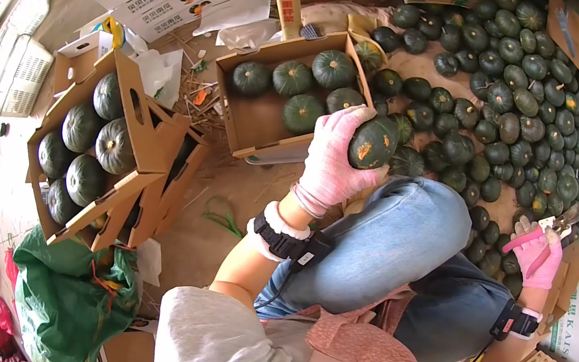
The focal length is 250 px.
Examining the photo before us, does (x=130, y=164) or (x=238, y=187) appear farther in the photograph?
(x=238, y=187)

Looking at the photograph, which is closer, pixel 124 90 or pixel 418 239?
pixel 418 239

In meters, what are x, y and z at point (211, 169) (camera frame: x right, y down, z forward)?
(-0.237, -0.036, 0.738)

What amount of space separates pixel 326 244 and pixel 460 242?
0.627 feet

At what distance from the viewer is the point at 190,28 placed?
28.40 inches

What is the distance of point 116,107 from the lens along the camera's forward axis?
35.2 cm

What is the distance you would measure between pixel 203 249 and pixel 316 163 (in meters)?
0.577

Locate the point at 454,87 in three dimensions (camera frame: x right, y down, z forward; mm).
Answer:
(566, -333, 681)

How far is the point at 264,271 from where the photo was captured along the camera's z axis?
1.066ft

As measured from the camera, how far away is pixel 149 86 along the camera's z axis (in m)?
0.694

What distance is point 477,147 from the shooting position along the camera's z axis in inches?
26.65

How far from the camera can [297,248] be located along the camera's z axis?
344mm

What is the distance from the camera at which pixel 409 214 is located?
29.2cm

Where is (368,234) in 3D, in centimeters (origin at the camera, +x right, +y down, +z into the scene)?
(10.6, 7.1, 32.0)

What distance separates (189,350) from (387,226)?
268 millimetres

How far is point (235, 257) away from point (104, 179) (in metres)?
0.303

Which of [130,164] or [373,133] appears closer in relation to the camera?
[373,133]

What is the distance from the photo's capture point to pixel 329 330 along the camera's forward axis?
23.1cm

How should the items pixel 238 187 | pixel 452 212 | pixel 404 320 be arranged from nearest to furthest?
pixel 452 212
pixel 404 320
pixel 238 187

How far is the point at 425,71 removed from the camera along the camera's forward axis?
0.681 m

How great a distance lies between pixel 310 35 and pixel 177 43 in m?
0.479

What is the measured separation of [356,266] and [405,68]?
2.195 ft

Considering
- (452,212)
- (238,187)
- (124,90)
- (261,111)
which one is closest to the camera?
(452,212)
